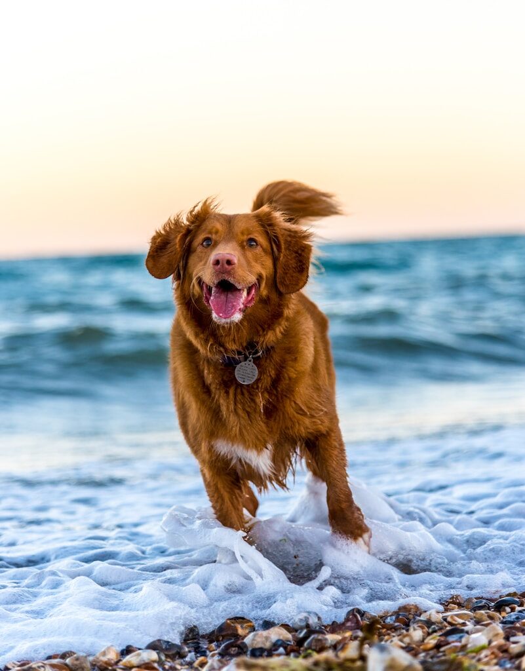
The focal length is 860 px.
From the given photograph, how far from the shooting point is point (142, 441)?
8.54m

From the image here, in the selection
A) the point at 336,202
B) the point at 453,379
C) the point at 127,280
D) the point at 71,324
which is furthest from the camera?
the point at 127,280

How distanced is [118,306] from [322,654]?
1731cm

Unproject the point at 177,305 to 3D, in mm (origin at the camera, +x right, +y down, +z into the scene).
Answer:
(-432, -151, 4371)

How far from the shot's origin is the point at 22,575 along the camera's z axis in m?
4.50

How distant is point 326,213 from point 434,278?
69.9 ft

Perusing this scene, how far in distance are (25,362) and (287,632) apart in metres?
10.3

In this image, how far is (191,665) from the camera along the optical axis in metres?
3.21

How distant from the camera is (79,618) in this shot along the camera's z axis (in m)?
3.62

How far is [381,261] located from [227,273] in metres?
29.0

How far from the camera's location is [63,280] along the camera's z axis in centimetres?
2809

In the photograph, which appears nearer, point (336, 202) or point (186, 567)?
point (186, 567)

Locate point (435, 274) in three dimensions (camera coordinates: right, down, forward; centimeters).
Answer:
(546, -191, 2719)

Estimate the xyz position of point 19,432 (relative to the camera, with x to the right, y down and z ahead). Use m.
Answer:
(-2.54, 1.01, 9.02)

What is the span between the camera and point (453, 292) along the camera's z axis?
2244cm

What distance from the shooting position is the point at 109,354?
13.4 metres

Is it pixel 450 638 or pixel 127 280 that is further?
pixel 127 280

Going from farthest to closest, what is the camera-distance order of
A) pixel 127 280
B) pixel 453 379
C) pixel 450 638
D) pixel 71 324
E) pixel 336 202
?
pixel 127 280 > pixel 71 324 > pixel 453 379 > pixel 336 202 > pixel 450 638

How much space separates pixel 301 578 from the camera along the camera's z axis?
169 inches

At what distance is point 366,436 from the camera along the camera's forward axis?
324 inches

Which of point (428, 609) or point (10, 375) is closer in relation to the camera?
point (428, 609)

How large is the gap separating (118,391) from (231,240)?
7.57m

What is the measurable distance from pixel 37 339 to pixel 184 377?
11137 millimetres
